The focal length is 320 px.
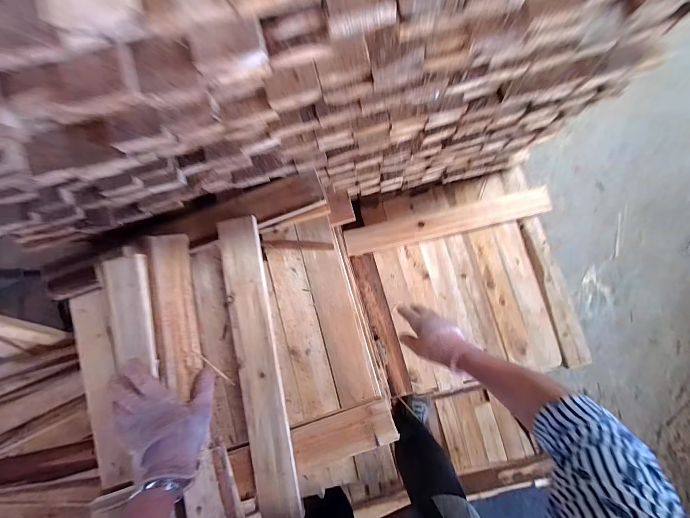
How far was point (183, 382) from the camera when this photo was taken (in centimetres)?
48.4

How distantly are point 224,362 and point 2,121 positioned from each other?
16.81 inches

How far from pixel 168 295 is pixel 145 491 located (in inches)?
9.92

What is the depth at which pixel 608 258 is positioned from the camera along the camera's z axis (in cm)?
213.1

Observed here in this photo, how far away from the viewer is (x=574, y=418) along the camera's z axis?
365 millimetres

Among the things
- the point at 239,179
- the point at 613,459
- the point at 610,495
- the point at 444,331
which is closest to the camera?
the point at 610,495

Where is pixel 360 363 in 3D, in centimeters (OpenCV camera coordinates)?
(2.7, 17.8, 55.3)

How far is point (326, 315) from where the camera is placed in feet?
1.840

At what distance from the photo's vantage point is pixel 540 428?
0.397 meters

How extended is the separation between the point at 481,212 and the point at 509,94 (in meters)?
0.387

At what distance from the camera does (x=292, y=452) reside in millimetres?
501

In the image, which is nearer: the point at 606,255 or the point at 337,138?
the point at 337,138

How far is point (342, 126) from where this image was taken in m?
0.432

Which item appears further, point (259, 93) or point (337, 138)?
point (337, 138)

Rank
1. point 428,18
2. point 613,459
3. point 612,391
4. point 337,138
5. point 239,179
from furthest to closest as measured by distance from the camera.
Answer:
point 612,391 > point 239,179 > point 337,138 > point 613,459 > point 428,18

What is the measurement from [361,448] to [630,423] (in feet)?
7.933

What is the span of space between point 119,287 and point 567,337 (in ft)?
3.002

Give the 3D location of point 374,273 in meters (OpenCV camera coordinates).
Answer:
(0.076, 0.037, 0.833)

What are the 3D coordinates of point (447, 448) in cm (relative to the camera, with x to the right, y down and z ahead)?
(34.8, 64.6, 110.1)

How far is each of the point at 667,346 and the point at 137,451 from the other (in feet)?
9.080

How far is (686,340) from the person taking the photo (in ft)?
6.412

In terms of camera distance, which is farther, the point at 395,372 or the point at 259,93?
the point at 395,372

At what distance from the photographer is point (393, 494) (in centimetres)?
112.0
